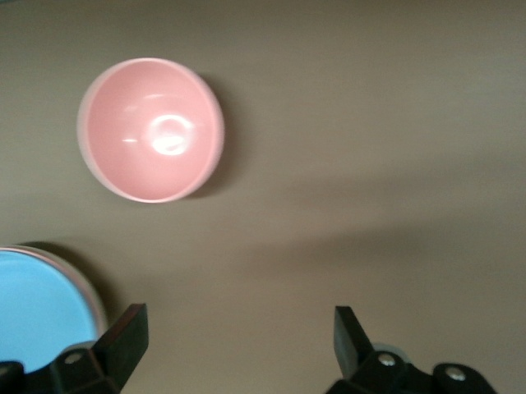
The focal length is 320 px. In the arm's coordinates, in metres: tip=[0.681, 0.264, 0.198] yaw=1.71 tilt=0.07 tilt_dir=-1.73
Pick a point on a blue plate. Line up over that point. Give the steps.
Blue plate: pixel (33, 308)
Spot straight below the gripper: (265, 234)
Offset right in the picture ~ -0.279 m
Offset up in the picture ~ -0.090 m
Picture right, in the arm's axes = (cos(yaw), sin(yaw)) = (cos(1.71), sin(1.71)) = (-0.139, 0.990)
Picture up, in the arm's axes = (-sin(yaw), cos(yaw)) = (-0.990, -0.139)
Move = offset right * picture right + offset up * picture up = -0.279 * (-0.139, 0.990) + (-0.090) * (-0.990, -0.139) = (0.128, -0.264) m
New position = tip + move = (0.681, 0.264) + (0.128, -0.264) = (0.809, 0.000) m
Length of the move = sqrt(0.128**2 + (-0.264)**2) = 0.293 m
Lined up already (within 0.02 m)? 0.293 >= 0.02, so no
